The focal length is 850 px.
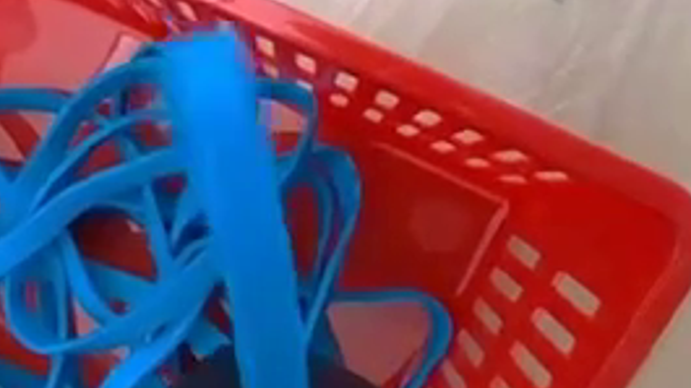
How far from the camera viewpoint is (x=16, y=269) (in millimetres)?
164

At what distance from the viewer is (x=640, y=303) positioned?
0.13 metres

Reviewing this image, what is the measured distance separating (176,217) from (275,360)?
9.4 centimetres

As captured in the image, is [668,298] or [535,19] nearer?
[668,298]

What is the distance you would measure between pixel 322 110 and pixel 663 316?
0.240ft

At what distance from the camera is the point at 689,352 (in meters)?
0.19

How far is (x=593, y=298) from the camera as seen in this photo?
0.14m

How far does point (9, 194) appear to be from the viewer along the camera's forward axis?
0.16 metres

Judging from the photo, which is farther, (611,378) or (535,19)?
(535,19)

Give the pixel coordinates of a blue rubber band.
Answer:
(238, 266)

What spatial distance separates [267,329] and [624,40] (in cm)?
12.6

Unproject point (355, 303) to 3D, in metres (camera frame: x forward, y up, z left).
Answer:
(0.179, -0.023, -0.001)

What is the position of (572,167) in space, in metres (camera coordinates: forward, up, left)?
(0.125, 0.003, -0.030)

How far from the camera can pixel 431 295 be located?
181 mm

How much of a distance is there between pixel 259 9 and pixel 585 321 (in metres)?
0.07

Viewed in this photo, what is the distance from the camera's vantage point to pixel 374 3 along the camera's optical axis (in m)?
0.18

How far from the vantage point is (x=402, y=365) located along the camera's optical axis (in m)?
0.18

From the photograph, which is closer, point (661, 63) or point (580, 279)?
point (580, 279)
